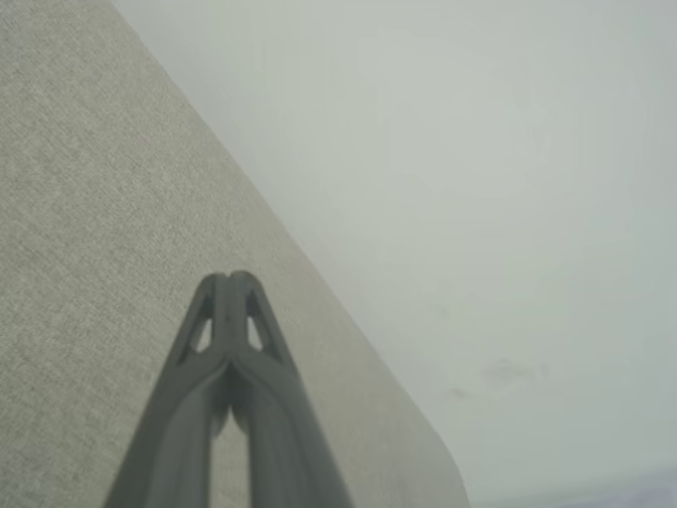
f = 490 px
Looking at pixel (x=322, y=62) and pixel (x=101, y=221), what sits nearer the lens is pixel (x=101, y=221).
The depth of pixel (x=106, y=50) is 11.7 inches.
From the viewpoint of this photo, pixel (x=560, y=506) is 45.5 inches away.
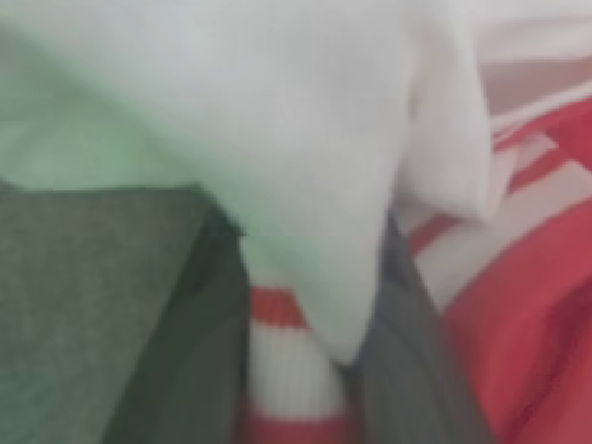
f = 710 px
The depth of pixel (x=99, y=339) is 3.4 inches.
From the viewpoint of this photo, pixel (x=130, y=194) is 3.4 inches away.
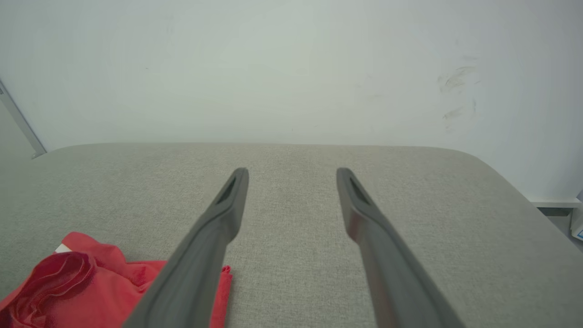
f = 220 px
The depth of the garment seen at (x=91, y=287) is 7.6 inches.
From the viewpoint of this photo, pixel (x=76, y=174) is 17.3 inches away.
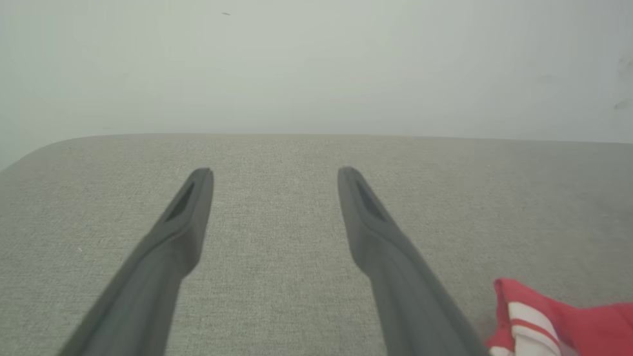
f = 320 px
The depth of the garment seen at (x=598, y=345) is 6.8 inches.
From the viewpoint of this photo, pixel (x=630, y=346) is 6.5 inches away.
